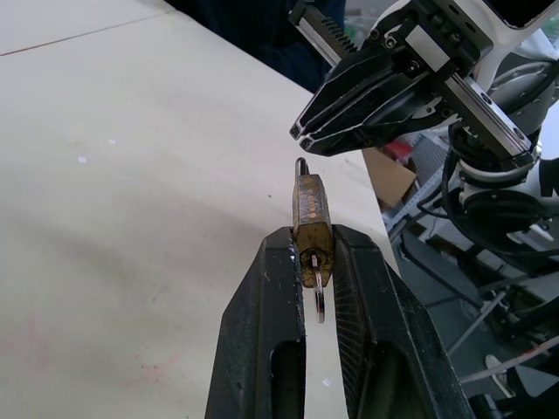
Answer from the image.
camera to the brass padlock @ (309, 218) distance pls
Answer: Maybe 9.6 centimeters.
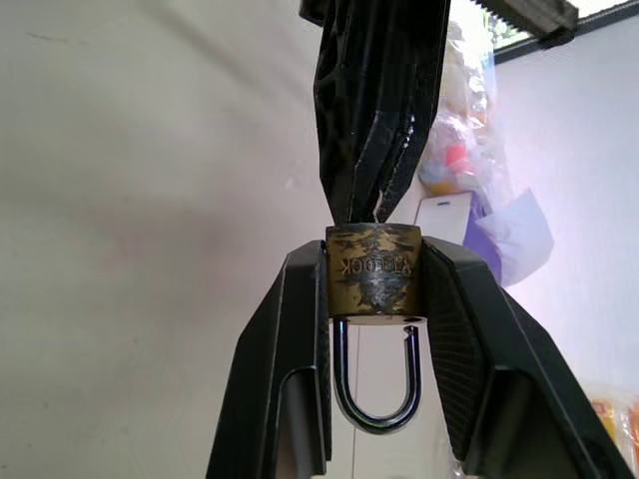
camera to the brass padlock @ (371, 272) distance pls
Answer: Maybe 8.8 centimeters.
